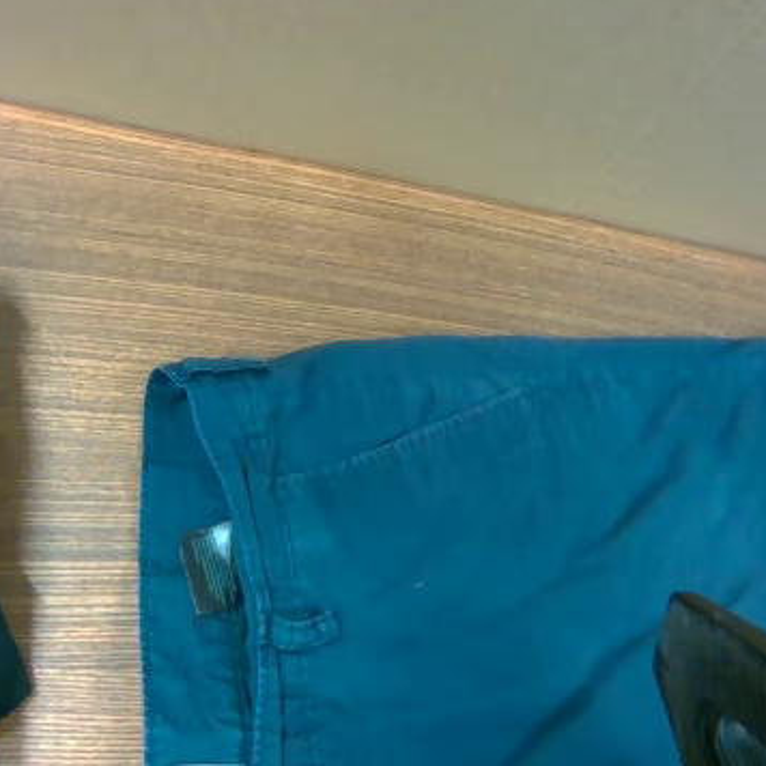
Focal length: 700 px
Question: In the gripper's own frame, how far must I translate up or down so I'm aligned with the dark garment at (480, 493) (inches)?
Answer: It's 5 inches down in the gripper's frame.

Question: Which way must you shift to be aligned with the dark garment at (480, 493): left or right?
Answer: My answer: right.

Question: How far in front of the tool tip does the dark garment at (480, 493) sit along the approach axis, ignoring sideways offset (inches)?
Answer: 8 inches more.

